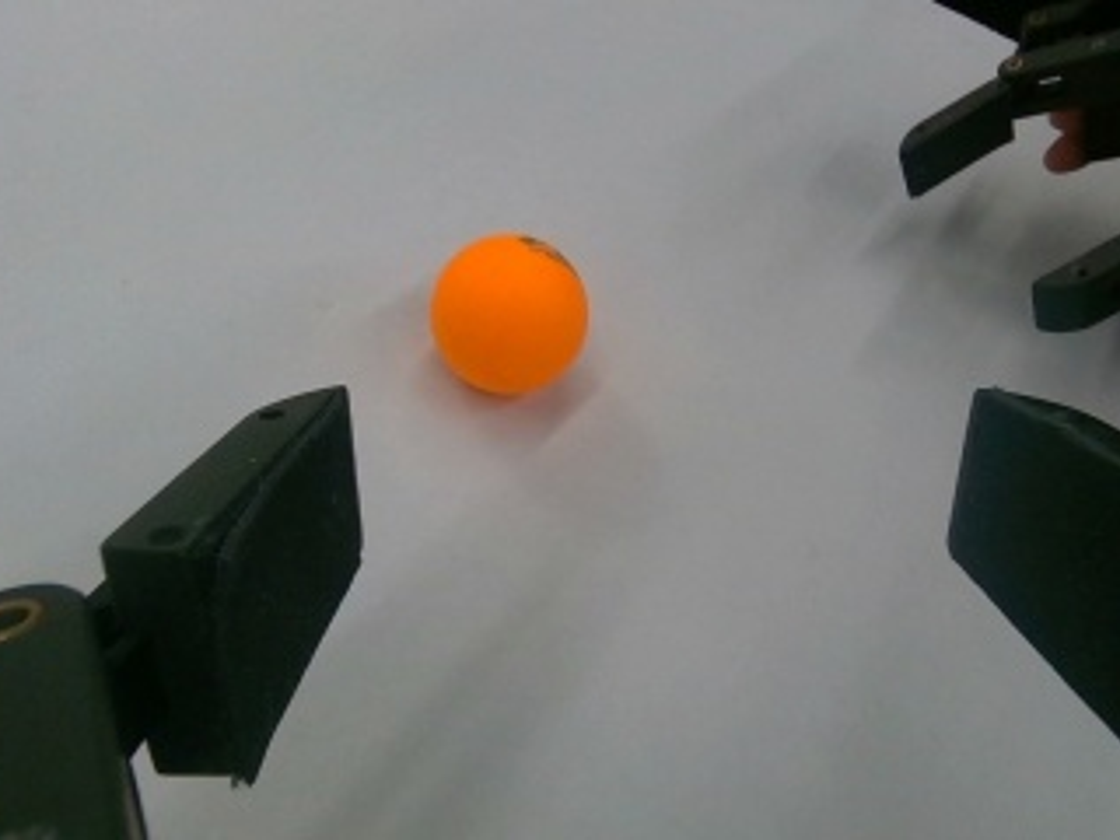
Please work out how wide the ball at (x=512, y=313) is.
Around 1.5 in
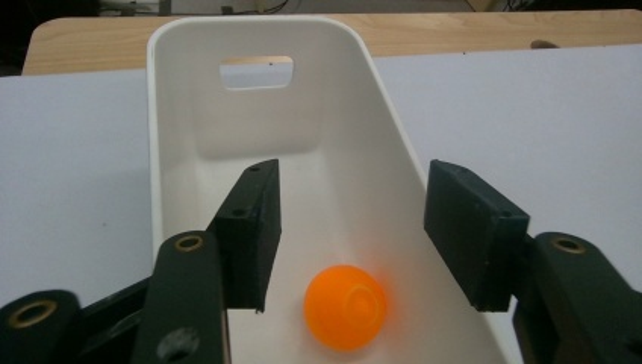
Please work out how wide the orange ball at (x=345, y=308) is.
Around 1.7 in
